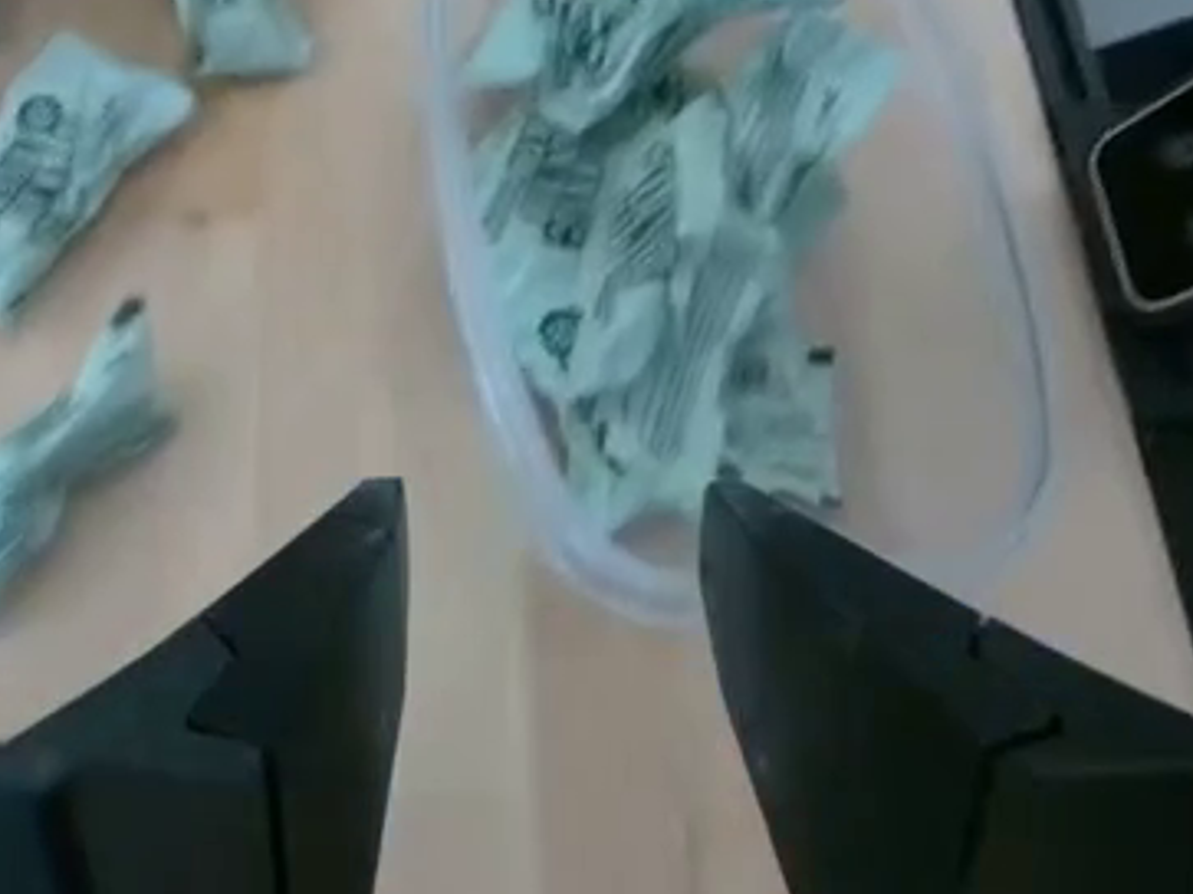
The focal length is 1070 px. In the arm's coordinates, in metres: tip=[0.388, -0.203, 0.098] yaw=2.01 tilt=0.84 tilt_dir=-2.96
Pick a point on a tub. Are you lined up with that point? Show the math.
Tub: pixel (981, 300)
Spot straight below the gripper: (397, 658)
Error right in the picture ≈ 0.126 m
Error up in the picture ≈ 0.079 m
Picture right, in the arm's axes = (cos(yaw), sin(yaw)) = (cos(2.01), sin(2.01)) = (-0.425, 0.905)
Picture up, in the arm's axes = (-sin(yaw), cos(yaw)) = (-0.905, -0.425)
Move = error right × picture right + error up × picture up = 0.126 × (-0.425, 0.905) + 0.079 × (-0.905, -0.425) = (-0.125, 0.080) m
New position = tip + move = (0.388, -0.203) + (-0.125, 0.080) = (0.263, -0.123) m
Distance to move = √((-0.125)² + 0.080²) = 0.148 m
Lined up (within 0.02 m)? 0.148 ≥ 0.02, so no
